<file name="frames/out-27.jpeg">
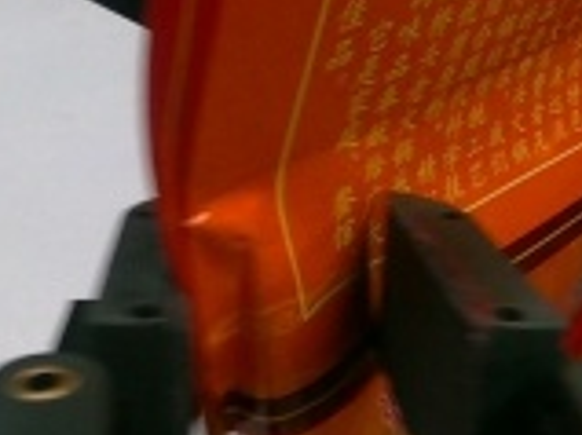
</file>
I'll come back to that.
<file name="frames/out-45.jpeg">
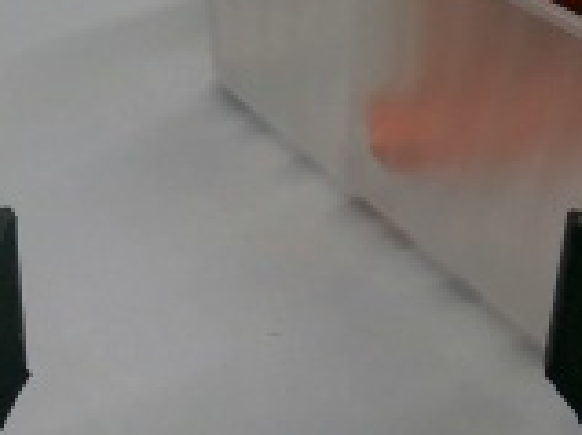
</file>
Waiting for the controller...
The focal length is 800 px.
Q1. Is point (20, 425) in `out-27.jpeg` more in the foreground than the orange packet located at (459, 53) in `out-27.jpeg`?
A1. yep

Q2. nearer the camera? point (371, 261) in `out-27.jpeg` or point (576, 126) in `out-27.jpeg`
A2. Going with point (371, 261) in `out-27.jpeg`.

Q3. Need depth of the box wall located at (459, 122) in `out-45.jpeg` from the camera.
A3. The box wall located at (459, 122) in `out-45.jpeg` sits about 0.195 metres away.

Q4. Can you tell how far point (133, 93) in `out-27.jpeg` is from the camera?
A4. Roughly 0.447 metres.

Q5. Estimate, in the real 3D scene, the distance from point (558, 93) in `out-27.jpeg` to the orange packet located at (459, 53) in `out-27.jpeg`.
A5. It's about 0.034 metres.

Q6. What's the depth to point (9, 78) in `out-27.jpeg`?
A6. Looks like 0.425 metres.

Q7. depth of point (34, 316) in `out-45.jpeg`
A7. 0.212 metres from the camera.

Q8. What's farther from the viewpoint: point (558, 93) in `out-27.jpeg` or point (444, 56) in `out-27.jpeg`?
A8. Point (558, 93) in `out-27.jpeg` is the more distant one.

